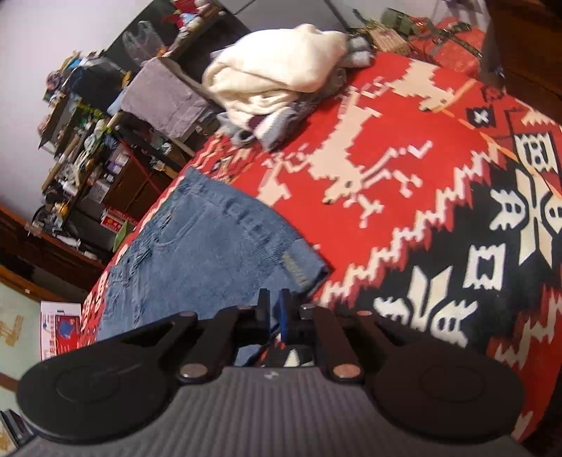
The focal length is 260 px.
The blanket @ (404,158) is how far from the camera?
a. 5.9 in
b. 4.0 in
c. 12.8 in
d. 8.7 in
a. 5.9 in
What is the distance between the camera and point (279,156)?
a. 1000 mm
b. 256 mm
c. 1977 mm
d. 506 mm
b. 256 mm
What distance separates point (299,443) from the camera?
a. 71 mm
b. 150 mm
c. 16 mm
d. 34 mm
d. 34 mm
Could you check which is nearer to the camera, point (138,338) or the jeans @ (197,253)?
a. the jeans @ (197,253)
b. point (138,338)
b. point (138,338)
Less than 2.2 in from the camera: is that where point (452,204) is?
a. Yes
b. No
b. No
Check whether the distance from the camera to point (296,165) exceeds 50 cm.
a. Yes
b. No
b. No
